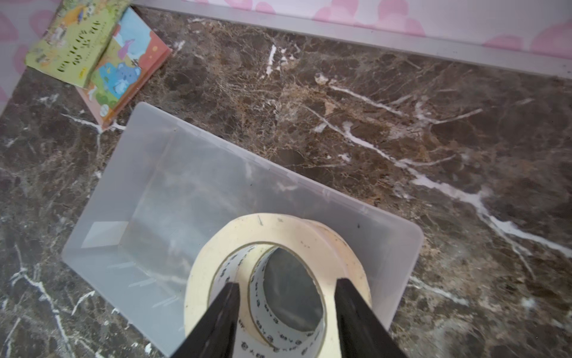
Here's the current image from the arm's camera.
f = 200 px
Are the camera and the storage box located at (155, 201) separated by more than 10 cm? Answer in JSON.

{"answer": true}

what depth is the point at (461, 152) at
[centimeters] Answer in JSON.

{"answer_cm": 18.8}

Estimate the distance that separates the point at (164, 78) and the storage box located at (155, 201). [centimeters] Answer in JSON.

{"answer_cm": 17.0}

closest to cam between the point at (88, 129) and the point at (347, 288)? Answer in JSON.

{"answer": "point at (347, 288)"}

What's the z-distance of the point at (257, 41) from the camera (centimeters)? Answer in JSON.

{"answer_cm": 26.7}

